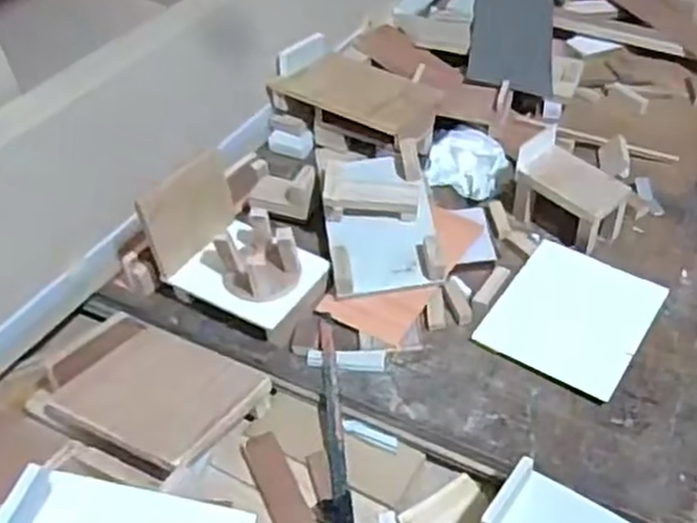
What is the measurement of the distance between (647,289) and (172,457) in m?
0.50

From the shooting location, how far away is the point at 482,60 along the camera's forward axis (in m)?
1.03

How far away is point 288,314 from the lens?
75.9 centimetres

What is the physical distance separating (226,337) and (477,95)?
0.46 metres

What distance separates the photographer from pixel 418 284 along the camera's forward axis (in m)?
0.79

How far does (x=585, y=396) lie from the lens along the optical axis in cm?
68.8

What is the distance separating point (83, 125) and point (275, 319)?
0.26 metres

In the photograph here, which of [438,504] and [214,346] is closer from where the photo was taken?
[438,504]

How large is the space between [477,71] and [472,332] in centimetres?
41.6

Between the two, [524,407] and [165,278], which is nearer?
[524,407]

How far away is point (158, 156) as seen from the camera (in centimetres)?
85.8

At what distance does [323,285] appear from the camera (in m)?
0.79

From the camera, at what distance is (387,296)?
787 mm

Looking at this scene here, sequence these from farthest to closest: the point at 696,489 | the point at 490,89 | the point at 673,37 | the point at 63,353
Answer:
the point at 673,37, the point at 490,89, the point at 63,353, the point at 696,489

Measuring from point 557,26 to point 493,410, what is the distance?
721 mm

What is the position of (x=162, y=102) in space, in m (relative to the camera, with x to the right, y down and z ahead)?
(-0.184, -0.163, 0.845)

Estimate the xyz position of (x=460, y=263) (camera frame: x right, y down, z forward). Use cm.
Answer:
(12.7, 0.3, 80.4)

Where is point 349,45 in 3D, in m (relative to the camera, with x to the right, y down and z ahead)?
(0.010, -0.299, 1.069)

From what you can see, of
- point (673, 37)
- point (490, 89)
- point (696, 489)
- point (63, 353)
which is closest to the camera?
point (696, 489)

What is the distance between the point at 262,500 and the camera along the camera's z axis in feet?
2.26

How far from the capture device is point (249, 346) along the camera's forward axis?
768 millimetres

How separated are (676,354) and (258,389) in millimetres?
429

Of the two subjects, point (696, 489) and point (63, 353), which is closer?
point (696, 489)
